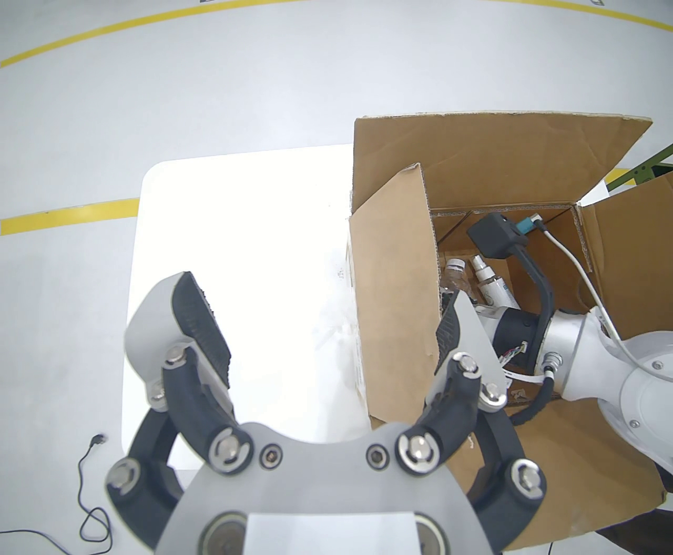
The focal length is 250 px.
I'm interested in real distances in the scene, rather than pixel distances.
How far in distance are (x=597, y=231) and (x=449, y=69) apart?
1.59 metres

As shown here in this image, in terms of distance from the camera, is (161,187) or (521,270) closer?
(521,270)

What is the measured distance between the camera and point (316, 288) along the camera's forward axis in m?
0.46

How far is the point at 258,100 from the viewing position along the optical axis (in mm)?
1298

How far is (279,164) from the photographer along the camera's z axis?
51.4 cm

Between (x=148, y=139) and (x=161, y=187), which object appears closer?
(x=161, y=187)

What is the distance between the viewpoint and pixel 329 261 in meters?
0.47

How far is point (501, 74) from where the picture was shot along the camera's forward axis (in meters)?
1.33

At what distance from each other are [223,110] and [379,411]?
1.58 m

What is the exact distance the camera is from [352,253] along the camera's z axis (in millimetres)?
304

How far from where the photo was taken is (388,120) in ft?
0.69

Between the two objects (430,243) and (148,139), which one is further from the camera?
(148,139)

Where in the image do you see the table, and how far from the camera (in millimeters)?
(236, 209), 494 millimeters

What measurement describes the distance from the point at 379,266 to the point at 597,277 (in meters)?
0.29

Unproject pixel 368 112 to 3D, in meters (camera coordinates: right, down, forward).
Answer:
(0.217, -0.875, 1.278)

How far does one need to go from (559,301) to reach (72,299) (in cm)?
168.1

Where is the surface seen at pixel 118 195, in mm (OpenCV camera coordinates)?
(-1023, -417, 1176)

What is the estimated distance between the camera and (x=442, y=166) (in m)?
0.26
